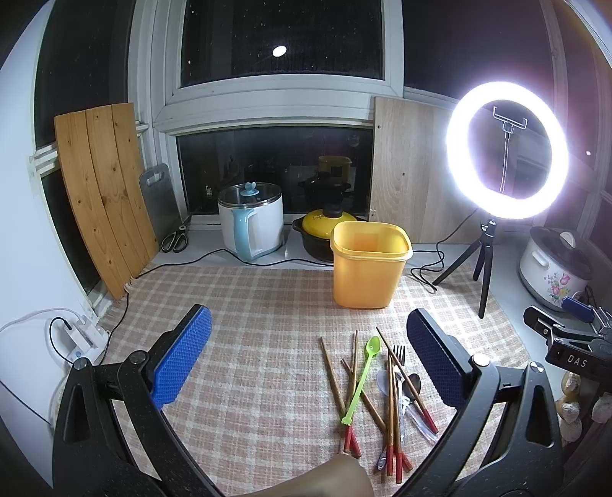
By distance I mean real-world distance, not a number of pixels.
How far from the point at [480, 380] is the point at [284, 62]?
69.8 cm

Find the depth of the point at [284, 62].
49.6 cm

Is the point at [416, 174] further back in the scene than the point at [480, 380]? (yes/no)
Yes

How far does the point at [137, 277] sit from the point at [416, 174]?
79.9 cm

